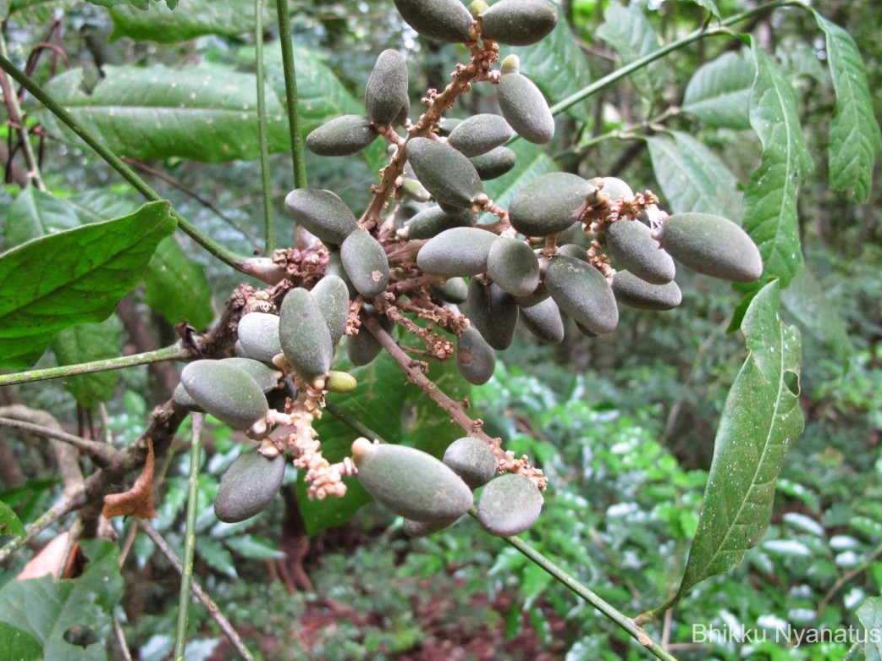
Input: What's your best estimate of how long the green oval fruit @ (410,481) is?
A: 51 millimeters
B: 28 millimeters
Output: B
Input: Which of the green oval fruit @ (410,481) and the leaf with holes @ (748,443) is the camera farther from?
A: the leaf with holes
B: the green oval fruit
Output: A
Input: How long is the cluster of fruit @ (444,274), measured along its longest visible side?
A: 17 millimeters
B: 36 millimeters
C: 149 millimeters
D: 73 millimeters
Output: C
